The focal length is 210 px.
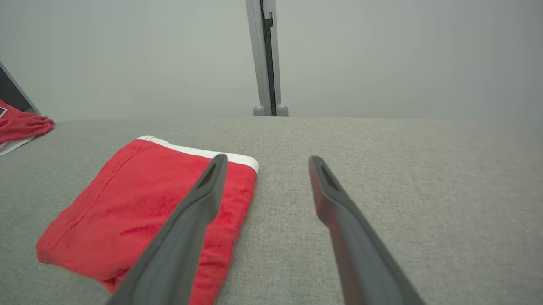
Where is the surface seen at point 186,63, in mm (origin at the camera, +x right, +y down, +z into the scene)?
(-259, -267, 631)

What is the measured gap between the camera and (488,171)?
231 millimetres

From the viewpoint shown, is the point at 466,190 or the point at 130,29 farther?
the point at 130,29

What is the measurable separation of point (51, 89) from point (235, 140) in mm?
950

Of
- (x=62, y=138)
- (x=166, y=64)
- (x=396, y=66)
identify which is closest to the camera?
(x=62, y=138)

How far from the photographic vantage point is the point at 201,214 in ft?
0.248

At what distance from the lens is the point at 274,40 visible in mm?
561

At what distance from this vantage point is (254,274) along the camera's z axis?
167 mm

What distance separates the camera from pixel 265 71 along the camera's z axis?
621 millimetres

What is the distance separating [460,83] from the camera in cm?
53.9

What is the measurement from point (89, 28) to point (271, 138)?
0.719m

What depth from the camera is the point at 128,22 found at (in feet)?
1.905

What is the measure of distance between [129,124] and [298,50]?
454 millimetres

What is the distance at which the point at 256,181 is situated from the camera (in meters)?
0.247

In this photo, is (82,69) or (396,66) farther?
(82,69)

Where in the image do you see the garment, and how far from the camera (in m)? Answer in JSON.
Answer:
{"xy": [140, 207], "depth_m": 0.186}

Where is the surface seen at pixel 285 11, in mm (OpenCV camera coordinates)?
(38, -349, 513)

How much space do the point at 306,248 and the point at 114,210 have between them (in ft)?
0.575
